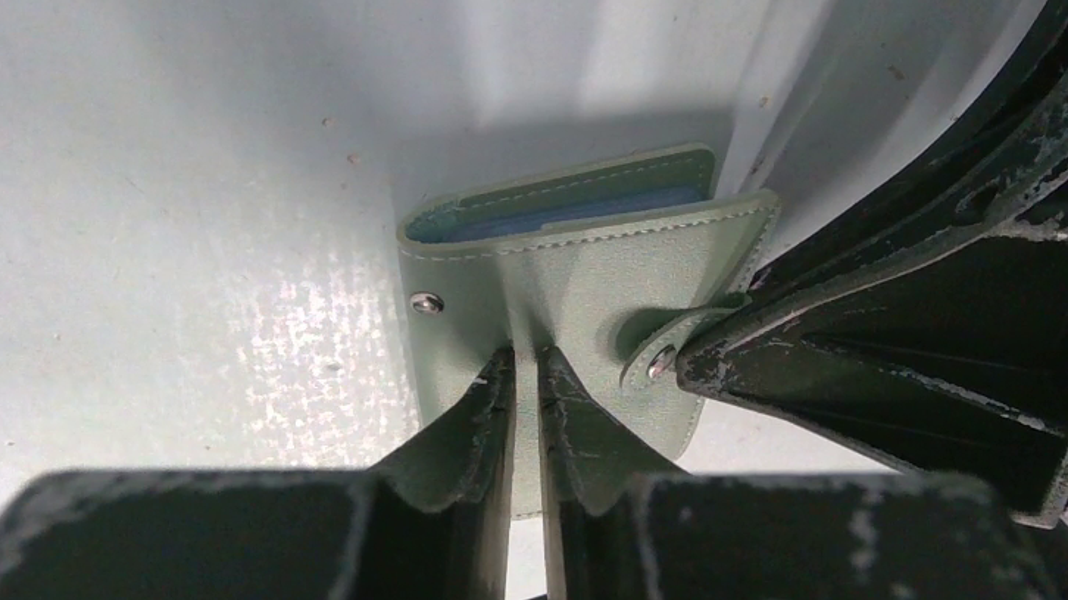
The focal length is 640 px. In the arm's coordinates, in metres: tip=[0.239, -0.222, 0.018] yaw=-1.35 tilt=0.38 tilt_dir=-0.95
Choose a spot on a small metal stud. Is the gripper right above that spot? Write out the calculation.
Small metal stud: at (428, 305)
Spot straight below the gripper: (509, 329)
Offset right in the picture ≈ -0.020 m
Offset up in the picture ≈ 0.026 m
Picture right, in the arm's axes = (cos(yaw), sin(yaw)) = (cos(-1.35), sin(-1.35)) = (0.219, -0.976)
Picture up, in the arm's axes = (-sin(yaw), cos(yaw)) = (0.976, 0.219)
Move = offset right × picture right + offset up × picture up = -0.020 × (0.219, -0.976) + 0.026 × (0.976, 0.219) = (0.021, 0.025) m
Target = tip + move = (0.239, -0.222) + (0.021, 0.025) = (0.260, -0.197) m
Length of the move = √(0.021² + 0.025²) = 0.033 m
Lined up (within 0.02 m)? 0.033 ≥ 0.02, so no
